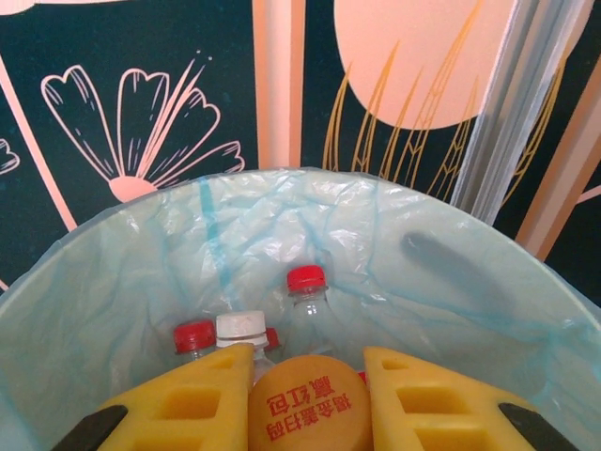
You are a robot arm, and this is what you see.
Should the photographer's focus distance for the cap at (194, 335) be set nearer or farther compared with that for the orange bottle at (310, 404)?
farther
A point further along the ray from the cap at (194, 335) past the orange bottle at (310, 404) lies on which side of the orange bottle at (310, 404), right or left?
right
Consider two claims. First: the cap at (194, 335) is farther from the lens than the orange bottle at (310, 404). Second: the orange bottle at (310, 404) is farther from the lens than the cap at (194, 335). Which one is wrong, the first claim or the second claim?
the second claim
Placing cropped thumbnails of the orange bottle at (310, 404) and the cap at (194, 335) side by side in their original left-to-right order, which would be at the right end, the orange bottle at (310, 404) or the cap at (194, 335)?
the orange bottle
